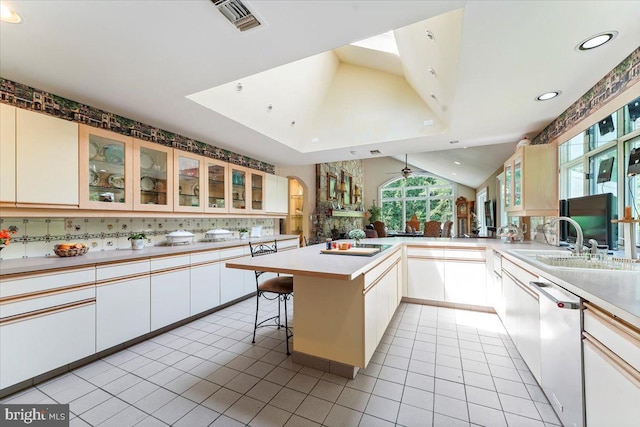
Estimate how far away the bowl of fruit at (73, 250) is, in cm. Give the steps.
Edge pixels: (53, 249), (88, 249)
Actual span ≈ 31.0 cm
Span in pixels = 88 - 53 = 35 px
Focal length ≈ 250 px
Depth = focal length * actual span / span in pixels = 250 * 31.0 / 35 = 221.4 cm
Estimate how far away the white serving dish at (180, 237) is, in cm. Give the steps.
Edge pixels: (166, 237), (194, 237)
Actual span ≈ 35.0 cm
Span in pixels = 194 - 166 = 28 px
Depth = focal length * actual span / span in pixels = 250 * 35.0 / 28 = 312.5 cm
